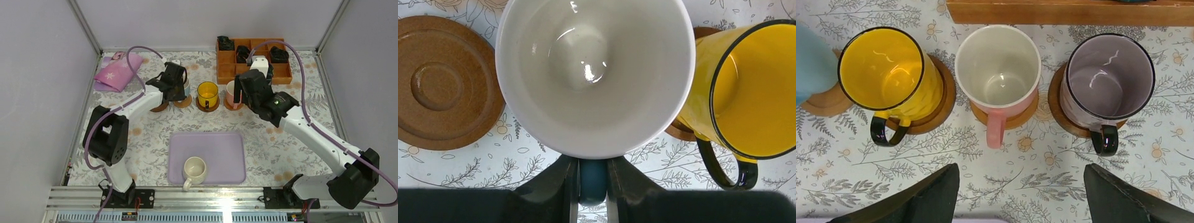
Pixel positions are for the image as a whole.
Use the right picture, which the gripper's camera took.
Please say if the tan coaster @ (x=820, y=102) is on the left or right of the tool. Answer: My answer: left.
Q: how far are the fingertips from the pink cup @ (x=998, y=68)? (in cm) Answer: 22.6 cm.
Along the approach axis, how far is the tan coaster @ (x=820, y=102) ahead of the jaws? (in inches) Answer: 7.3 in along the approach axis.
